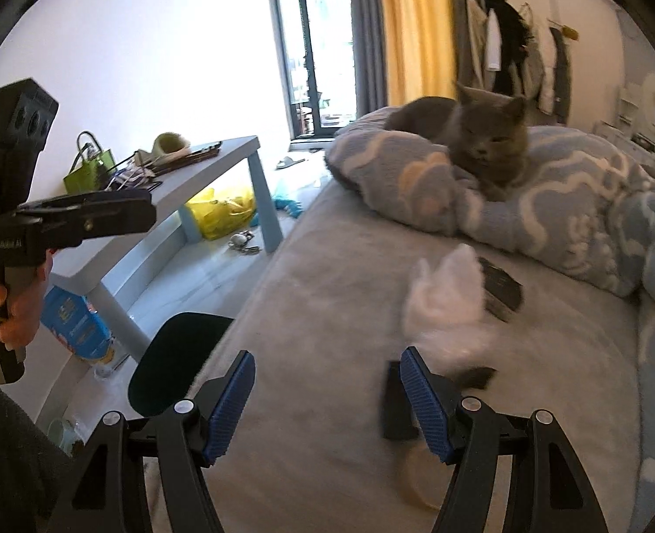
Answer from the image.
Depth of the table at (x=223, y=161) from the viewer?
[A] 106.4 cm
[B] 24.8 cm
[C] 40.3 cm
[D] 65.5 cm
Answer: [D] 65.5 cm
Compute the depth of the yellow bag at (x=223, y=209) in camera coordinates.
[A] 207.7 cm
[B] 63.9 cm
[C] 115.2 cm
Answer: [C] 115.2 cm
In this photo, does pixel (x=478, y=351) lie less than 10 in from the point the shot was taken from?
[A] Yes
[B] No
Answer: [A] Yes
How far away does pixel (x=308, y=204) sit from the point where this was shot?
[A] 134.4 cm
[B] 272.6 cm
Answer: [A] 134.4 cm
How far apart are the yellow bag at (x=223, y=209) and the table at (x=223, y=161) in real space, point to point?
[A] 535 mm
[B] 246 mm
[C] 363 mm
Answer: [A] 535 mm
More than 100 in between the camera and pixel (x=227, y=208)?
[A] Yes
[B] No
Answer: [B] No
